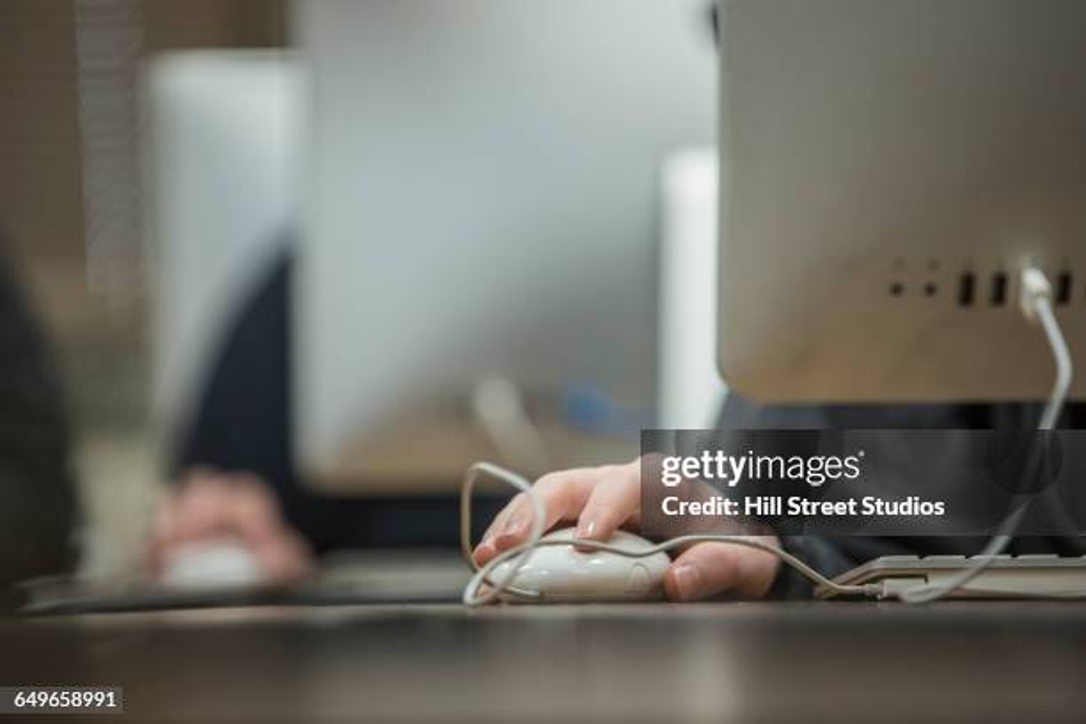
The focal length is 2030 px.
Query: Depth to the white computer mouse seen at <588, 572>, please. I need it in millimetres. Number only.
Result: 1096
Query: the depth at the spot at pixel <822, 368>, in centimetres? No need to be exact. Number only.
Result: 117
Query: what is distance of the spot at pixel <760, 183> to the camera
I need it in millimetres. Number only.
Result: 1149
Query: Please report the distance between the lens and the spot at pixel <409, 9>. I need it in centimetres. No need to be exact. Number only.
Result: 164
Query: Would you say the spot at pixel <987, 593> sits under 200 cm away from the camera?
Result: Yes
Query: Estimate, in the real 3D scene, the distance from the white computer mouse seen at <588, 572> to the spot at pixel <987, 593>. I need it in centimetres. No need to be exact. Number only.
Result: 22
